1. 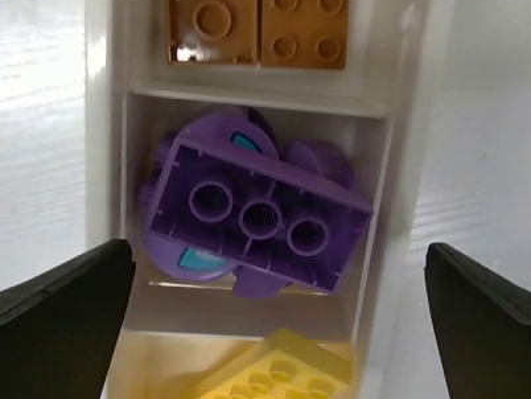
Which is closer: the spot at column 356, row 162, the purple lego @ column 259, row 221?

Closer: the purple lego @ column 259, row 221

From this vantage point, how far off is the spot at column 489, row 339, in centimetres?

Roughly 9.8cm from the viewpoint.

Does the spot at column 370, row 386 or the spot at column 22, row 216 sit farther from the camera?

It's the spot at column 22, row 216.

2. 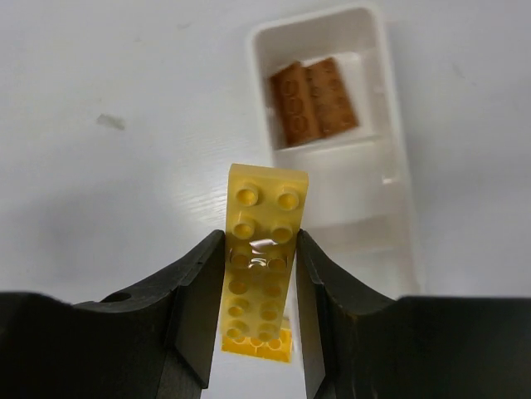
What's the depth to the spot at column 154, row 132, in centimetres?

31.2cm, roughly.

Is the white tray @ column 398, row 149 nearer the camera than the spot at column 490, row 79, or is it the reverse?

The white tray @ column 398, row 149 is nearer the lens.

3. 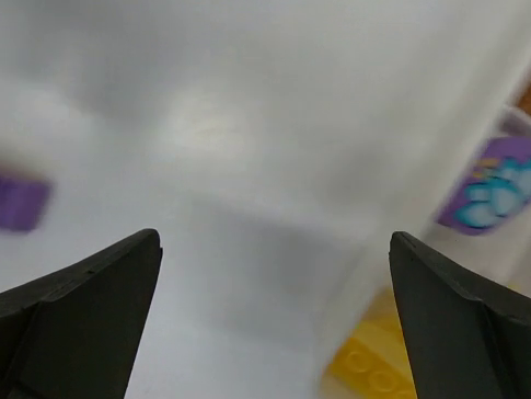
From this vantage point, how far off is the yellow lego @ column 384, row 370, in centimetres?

Somewhere near 22.2cm.

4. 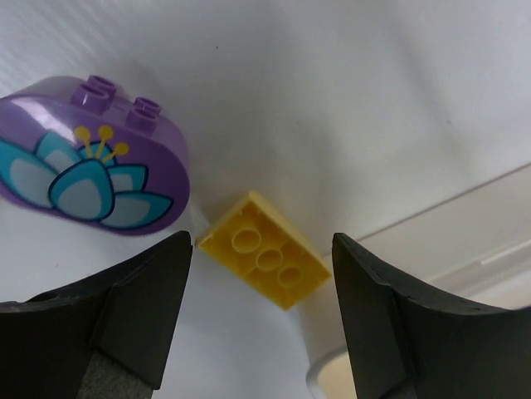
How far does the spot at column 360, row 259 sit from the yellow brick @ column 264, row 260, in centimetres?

Looks like 5.5cm.

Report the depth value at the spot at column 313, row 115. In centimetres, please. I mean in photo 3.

I'd estimate 25.4cm.

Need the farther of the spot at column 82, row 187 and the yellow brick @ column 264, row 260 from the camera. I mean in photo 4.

The yellow brick @ column 264, row 260.

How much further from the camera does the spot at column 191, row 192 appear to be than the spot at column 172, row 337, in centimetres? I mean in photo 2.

Roughly 23.8cm farther from the camera.

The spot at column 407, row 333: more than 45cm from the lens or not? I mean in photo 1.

No

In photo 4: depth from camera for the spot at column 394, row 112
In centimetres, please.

The spot at column 394, row 112 sits about 15.2cm away.

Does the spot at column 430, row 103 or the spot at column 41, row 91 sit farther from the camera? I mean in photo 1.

Farther: the spot at column 41, row 91

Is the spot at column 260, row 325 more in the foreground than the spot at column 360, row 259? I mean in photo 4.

No

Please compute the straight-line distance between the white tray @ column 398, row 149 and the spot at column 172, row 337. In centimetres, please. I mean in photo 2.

About 20.6cm.

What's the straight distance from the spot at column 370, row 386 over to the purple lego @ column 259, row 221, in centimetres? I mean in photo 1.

They're about 7.3cm apart.

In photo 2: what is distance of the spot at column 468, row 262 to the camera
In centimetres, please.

Somewhere near 27.8cm.

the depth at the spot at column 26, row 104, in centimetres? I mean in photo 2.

The depth is 33.0cm.

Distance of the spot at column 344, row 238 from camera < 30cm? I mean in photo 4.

Yes

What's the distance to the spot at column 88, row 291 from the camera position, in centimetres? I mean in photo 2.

That's 32.7cm.

